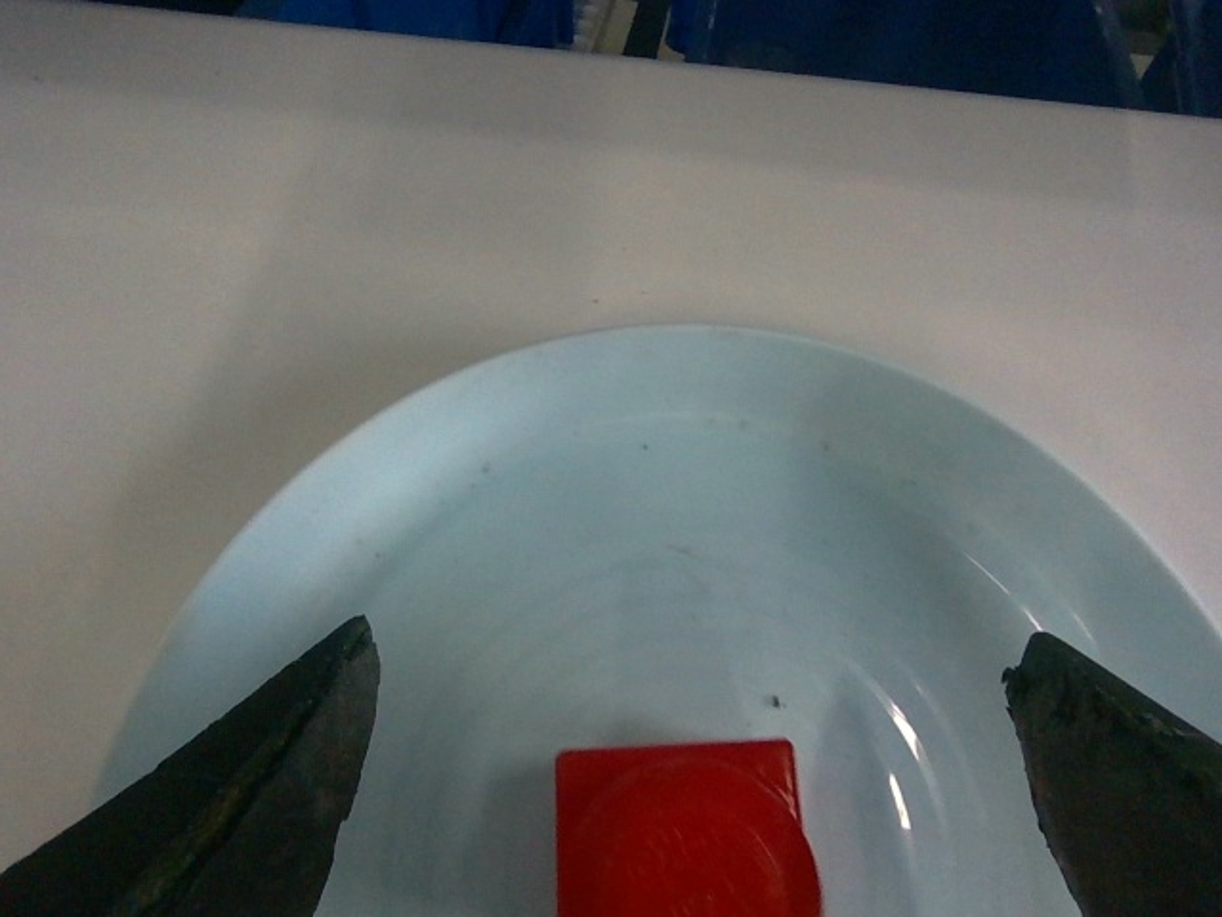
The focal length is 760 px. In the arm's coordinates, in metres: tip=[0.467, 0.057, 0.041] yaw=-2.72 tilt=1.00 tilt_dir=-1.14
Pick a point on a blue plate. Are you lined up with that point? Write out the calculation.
Blue plate: at (669, 497)
Where the gripper would land if it went straight down: (681, 697)
Offset right in the picture ≈ -0.002 m
Offset up in the picture ≈ 0.036 m
Picture right, in the arm's axes = (cos(yaw), sin(yaw)) = (cos(-2.72), sin(-2.72)) = (-0.912, -0.409)
Picture up, in the arm's axes = (-sin(yaw), cos(yaw)) = (0.409, -0.912)
Move = offset right · picture right + offset up · picture up = -0.002 · (-0.912, -0.409) + 0.036 · (0.409, -0.912) = (0.017, -0.032) m
Target = tip + move = (0.467, 0.057) + (0.017, -0.032) = (0.484, 0.025) m
Distance to move = √(0.017² + (-0.032)²) = 0.036 m
Lined up (within 0.02 m)? 0.036 ≥ 0.02, so no
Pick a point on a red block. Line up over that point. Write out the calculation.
Red block: at (686, 828)
Where the gripper would land if it went straight down: (681, 697)
Offset right in the picture ≈ -0.002 m
Offset up in the picture ≈ -0.023 m
Picture right, in the arm's axes = (cos(yaw), sin(yaw)) = (cos(-2.72), sin(-2.72)) = (-0.912, -0.409)
Picture up, in the arm's axes = (-sin(yaw), cos(yaw)) = (0.409, -0.912)
Move = offset right · picture right + offset up · picture up = -0.002 · (-0.912, -0.409) + (-0.023) · (0.409, -0.912) = (-0.008, 0.022) m
Target = tip + move = (0.467, 0.057) + (-0.008, 0.022) = (0.459, 0.079) m
Distance to move = √((-0.008)² + 0.022²) = 0.023 m
Lined up before moving (within 0.02 m)? 0.023 ≥ 0.02, so no
